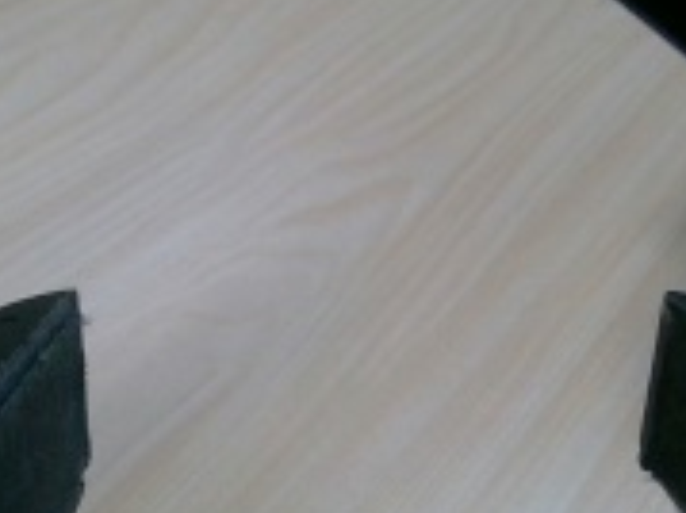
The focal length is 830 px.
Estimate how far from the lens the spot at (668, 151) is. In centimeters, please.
~43.9 centimeters
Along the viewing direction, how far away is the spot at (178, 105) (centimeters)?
~34.4 centimeters
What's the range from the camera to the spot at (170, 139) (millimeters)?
~333 millimeters
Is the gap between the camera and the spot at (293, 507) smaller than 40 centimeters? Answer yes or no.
yes
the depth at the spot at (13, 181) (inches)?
~11.7 inches
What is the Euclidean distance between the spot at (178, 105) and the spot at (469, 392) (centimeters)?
~16.5 centimeters
